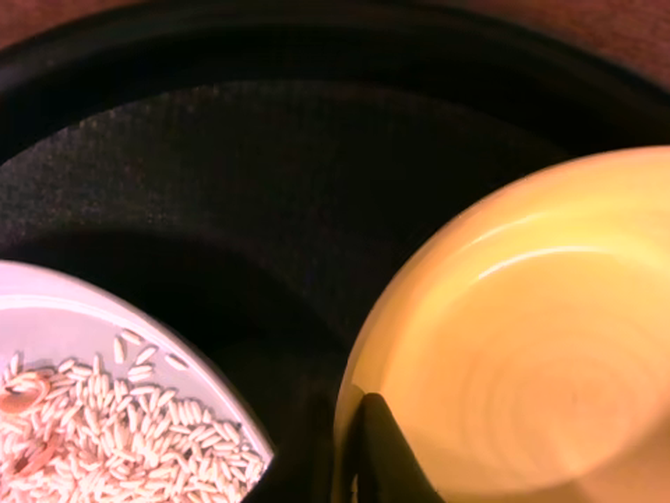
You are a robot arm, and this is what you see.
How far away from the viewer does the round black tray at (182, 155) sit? About 5.3in.
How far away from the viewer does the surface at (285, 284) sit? About 5.2in.
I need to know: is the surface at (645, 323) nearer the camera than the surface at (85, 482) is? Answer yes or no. Yes.
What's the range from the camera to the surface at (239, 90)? About 5.2in.
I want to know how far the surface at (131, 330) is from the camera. About 5.0in.
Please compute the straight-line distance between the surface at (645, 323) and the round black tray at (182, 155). About 5.1in.
